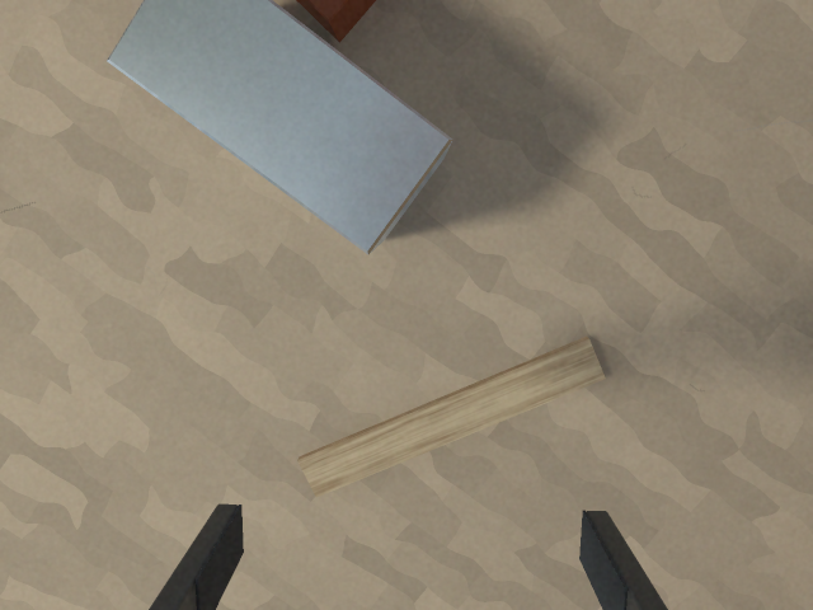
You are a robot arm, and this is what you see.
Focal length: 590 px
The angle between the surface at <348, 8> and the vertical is 1°.
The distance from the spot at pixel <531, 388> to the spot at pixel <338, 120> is 12.4 cm.
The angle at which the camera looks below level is 80°.
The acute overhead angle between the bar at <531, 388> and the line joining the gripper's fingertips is 25°.
